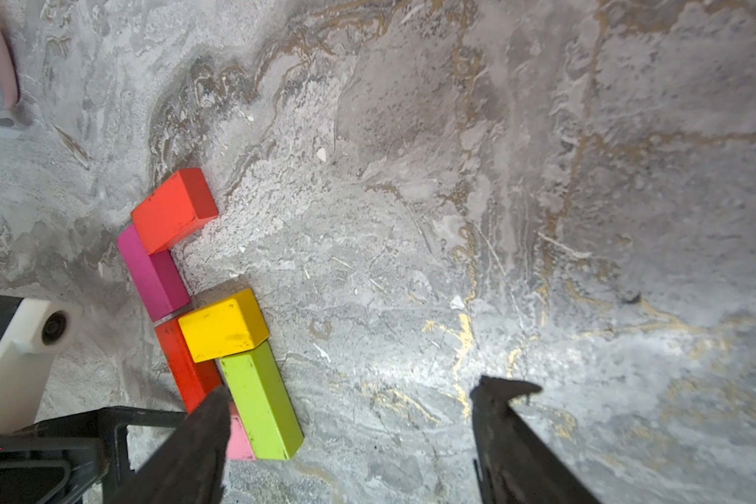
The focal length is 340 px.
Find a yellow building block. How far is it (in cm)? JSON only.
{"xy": [222, 330], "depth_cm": 20.2}
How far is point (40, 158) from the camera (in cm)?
29.9
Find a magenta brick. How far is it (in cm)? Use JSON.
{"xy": [155, 273], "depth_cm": 22.3}
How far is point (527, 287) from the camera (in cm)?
13.1
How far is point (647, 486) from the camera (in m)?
0.124
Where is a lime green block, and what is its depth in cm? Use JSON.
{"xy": [260, 393], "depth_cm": 19.5}
